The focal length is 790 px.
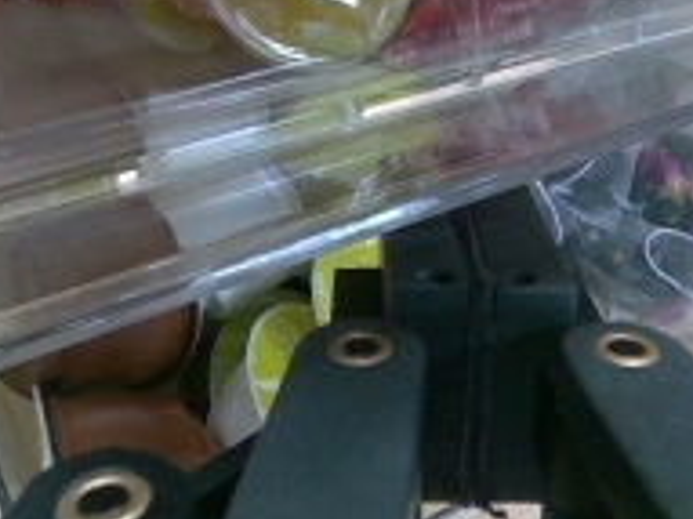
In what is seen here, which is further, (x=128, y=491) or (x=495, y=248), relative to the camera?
(x=495, y=248)

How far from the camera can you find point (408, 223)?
0.10 metres

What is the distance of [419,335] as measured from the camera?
88mm

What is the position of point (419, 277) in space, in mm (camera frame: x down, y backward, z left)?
(2, -89, -8)

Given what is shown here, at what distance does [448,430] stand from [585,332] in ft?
0.06

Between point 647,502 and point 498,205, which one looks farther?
point 498,205

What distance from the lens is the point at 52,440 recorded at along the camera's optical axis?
0.471 feet

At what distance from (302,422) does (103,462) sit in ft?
0.05

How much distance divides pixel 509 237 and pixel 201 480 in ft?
0.16

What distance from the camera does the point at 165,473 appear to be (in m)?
0.07

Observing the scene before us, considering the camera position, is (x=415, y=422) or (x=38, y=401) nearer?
(x=415, y=422)

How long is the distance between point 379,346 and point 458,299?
0.038 feet

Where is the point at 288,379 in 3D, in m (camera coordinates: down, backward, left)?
(0.011, -0.075, 0.005)

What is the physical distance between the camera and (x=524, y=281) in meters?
0.09

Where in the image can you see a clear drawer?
[226, 255]

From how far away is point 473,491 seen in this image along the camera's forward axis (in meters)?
0.09

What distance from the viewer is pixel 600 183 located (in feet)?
0.81

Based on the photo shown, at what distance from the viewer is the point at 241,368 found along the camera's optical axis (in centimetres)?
17.4
